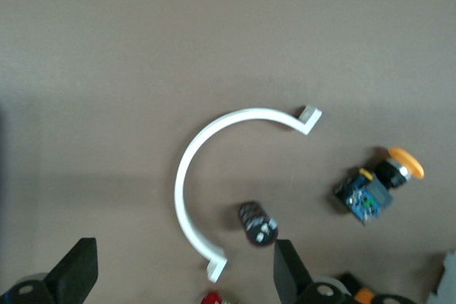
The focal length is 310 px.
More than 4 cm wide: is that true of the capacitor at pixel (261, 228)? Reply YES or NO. NO
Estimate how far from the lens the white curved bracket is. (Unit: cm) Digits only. 28.8
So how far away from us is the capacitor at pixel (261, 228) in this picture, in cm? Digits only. 27.8
